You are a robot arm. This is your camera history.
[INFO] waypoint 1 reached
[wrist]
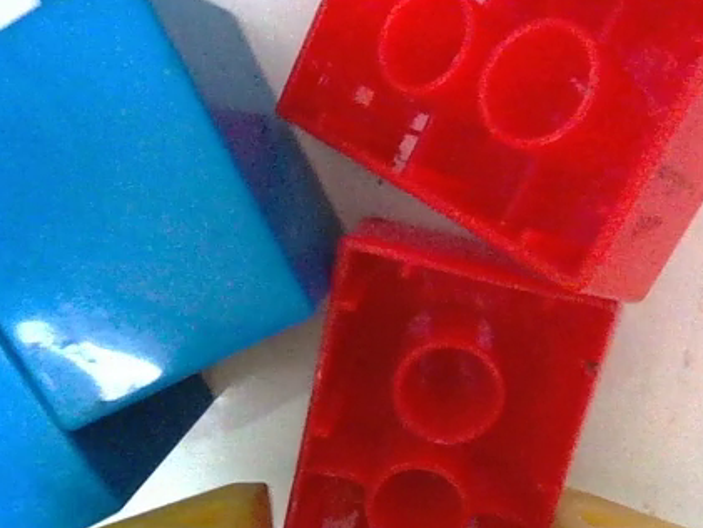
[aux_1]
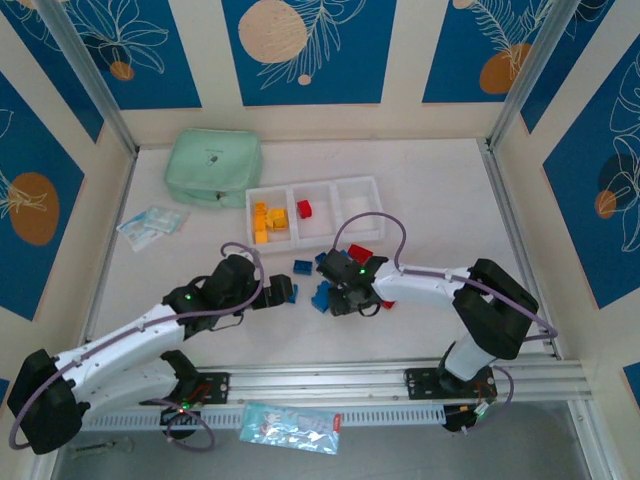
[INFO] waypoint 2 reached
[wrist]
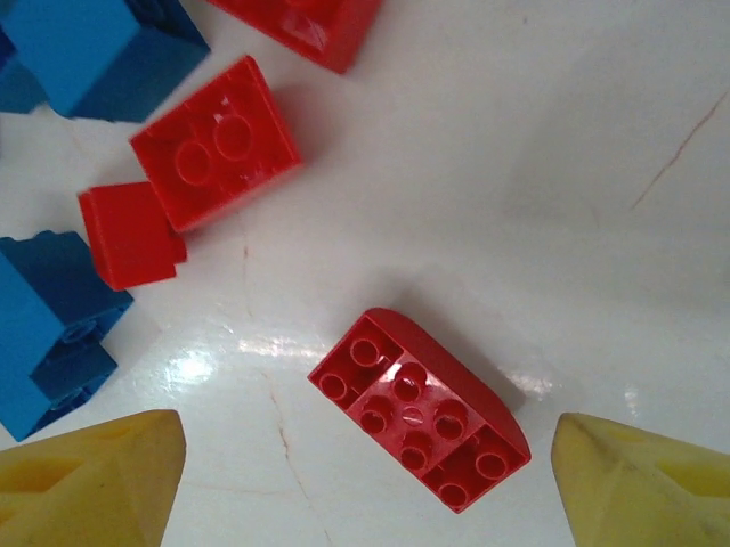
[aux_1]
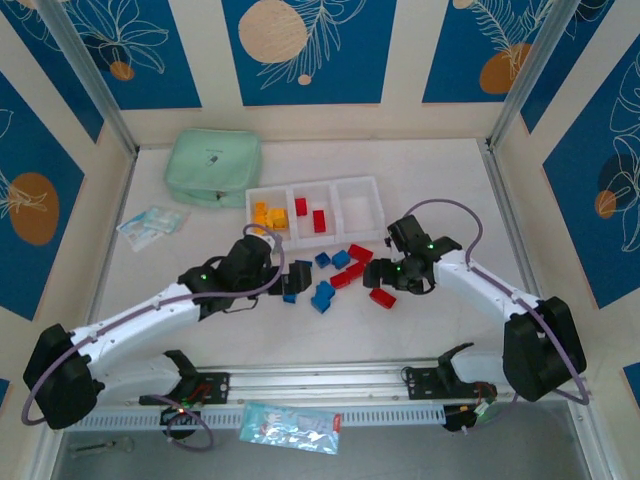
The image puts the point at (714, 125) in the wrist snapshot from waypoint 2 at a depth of 0.11 metres.
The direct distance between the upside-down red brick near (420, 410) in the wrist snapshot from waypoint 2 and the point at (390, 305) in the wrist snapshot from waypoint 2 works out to 0.03 metres.
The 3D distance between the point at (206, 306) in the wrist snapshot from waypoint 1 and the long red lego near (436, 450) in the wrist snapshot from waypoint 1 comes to 0.03 metres.
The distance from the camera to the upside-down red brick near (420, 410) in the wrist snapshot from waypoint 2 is 0.13 metres.
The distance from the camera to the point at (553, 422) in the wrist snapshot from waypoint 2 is 0.14 metres.
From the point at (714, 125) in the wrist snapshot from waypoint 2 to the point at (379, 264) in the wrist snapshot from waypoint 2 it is 0.10 metres.
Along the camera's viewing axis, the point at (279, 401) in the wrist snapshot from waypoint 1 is 0.10 metres out.
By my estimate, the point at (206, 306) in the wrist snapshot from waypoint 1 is 0.07 metres from the camera.
